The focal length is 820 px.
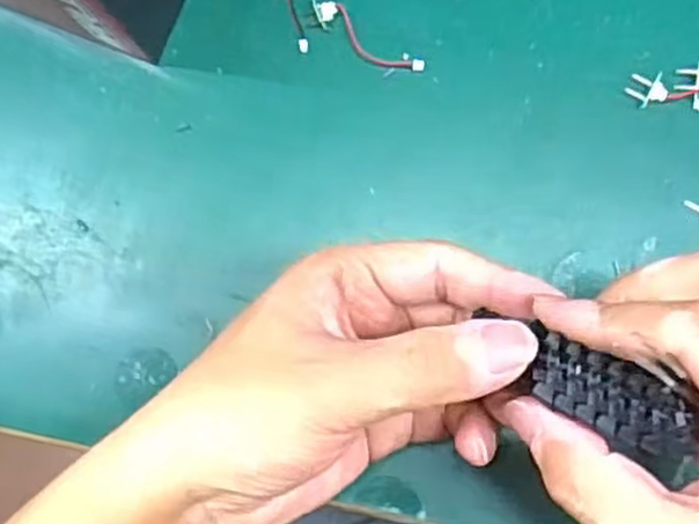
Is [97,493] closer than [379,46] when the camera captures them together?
Yes

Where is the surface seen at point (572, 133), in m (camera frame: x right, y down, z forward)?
(0.096, -0.055, 0.356)

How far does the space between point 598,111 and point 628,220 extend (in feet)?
0.159

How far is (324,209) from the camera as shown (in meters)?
0.361

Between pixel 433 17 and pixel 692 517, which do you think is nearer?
pixel 692 517

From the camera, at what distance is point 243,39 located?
36.9 cm

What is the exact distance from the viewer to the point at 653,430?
0.805 ft

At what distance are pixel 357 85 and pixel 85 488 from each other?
0.200 m

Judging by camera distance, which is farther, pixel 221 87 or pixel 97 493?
pixel 221 87

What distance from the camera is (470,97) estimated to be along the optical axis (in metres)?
0.361

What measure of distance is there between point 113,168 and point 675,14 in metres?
0.255

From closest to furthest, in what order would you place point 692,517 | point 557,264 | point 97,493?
1. point 692,517
2. point 97,493
3. point 557,264

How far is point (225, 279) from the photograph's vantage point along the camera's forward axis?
1.193ft

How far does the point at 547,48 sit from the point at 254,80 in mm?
131

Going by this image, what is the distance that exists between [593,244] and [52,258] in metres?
0.239

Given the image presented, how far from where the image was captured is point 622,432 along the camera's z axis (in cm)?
24.8

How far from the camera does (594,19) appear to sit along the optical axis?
35.9 cm

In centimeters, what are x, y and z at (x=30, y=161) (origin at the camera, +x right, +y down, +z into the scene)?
(-14.6, -4.6, 37.4)

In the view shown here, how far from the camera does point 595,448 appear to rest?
246 mm

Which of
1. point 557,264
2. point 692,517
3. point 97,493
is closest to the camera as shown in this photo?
point 692,517

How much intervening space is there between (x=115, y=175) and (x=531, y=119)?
18.7 centimetres

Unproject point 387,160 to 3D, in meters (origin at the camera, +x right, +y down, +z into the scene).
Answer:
(0.017, -0.045, 0.362)

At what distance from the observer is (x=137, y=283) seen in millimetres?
368
